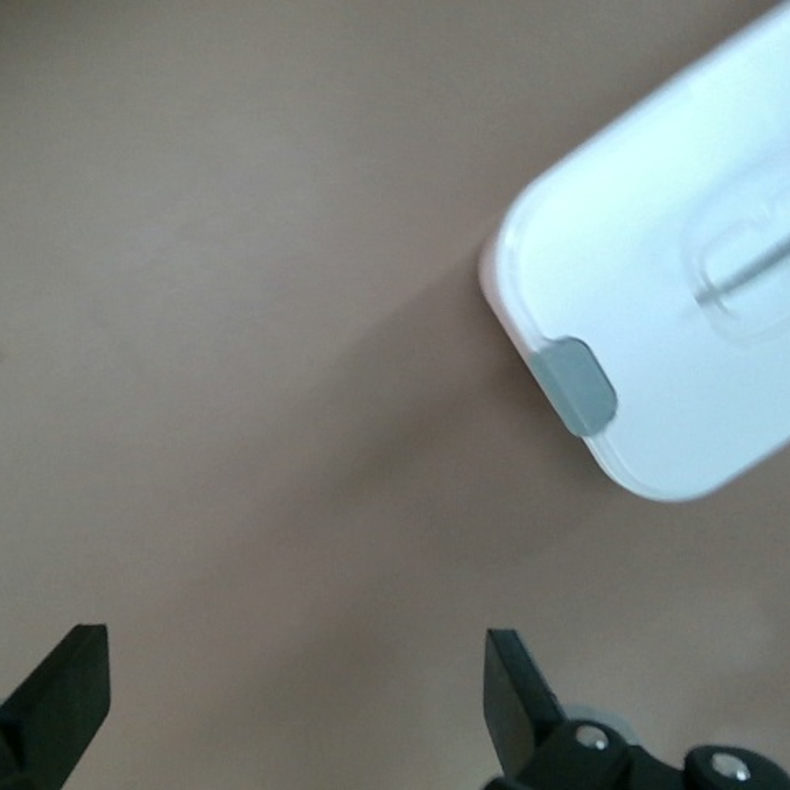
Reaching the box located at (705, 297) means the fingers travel 0.238m to the right, 0.107m up and 0.241m forward.
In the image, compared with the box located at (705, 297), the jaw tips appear lower.
